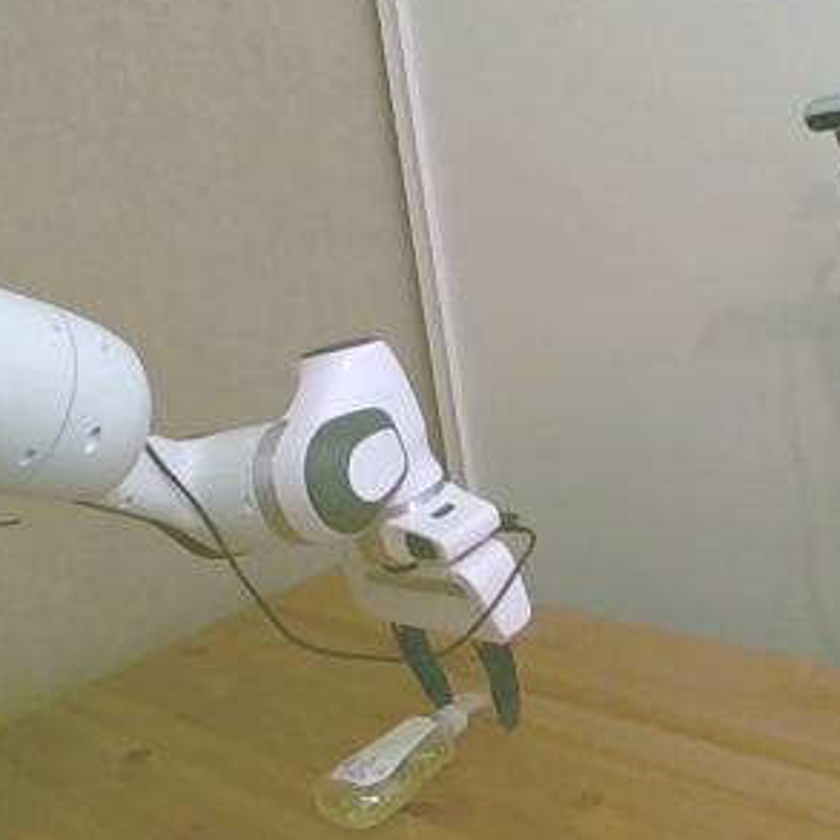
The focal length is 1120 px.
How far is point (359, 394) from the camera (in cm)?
84.6
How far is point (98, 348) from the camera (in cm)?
61.5
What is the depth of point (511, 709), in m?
0.944
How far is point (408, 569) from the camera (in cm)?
91.3
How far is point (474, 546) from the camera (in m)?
0.870
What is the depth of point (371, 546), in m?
0.903
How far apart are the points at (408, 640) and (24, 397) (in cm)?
49.7
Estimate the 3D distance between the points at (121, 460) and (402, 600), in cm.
37.2
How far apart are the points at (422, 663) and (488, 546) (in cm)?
17.4
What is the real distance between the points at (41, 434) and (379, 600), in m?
0.447
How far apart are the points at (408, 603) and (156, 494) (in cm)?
24.9
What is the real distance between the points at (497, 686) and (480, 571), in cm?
12.0
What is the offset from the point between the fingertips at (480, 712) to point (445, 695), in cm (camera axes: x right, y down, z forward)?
-3.2, -1.0, 2.4
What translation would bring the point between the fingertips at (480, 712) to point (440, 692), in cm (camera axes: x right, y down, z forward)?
-3.7, -1.3, 2.0
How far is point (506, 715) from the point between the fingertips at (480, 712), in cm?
5.3
